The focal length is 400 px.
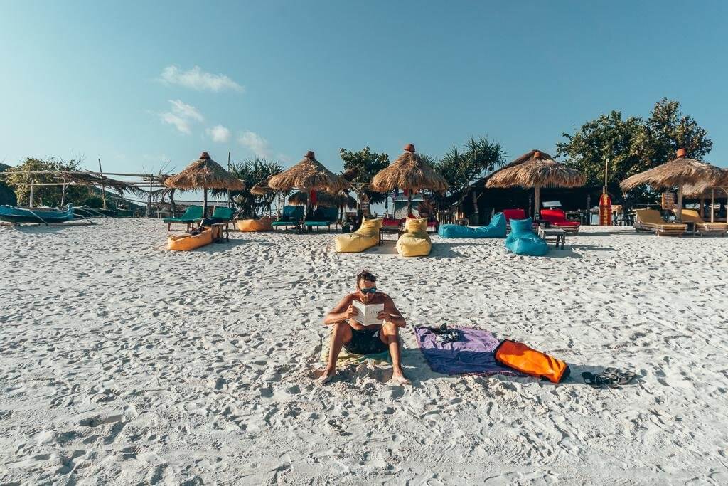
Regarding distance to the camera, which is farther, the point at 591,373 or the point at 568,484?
the point at 591,373

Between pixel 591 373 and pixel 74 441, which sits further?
pixel 591 373

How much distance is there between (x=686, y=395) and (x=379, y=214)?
66.6 feet

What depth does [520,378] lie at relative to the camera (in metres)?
2.99

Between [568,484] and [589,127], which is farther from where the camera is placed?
[589,127]

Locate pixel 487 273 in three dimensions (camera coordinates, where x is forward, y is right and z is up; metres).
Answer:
(6.64, 2.02, -0.50)

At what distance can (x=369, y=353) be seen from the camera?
10.5 ft

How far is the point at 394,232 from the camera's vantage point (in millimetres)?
9805

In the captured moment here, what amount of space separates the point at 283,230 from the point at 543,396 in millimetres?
10513

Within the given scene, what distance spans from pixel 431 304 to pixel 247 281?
292cm

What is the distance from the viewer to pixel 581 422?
97.5 inches

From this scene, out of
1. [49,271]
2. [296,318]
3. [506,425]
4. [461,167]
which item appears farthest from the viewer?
[461,167]

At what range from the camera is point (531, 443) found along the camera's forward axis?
2.28 metres

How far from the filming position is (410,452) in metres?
2.22

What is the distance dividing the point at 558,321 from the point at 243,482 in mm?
3622

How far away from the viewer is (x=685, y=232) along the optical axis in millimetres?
10328

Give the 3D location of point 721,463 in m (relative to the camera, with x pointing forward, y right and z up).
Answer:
(2.08, 1.84, -1.13)

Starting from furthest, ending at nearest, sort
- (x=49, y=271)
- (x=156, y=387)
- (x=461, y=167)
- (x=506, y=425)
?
(x=461, y=167) → (x=49, y=271) → (x=156, y=387) → (x=506, y=425)

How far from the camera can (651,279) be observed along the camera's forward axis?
606 cm

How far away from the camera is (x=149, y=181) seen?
18.1 metres

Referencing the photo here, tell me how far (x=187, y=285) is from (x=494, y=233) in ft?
23.7

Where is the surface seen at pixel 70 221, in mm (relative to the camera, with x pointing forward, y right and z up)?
(14141, -10251, 746)

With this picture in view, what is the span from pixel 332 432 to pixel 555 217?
10.4m
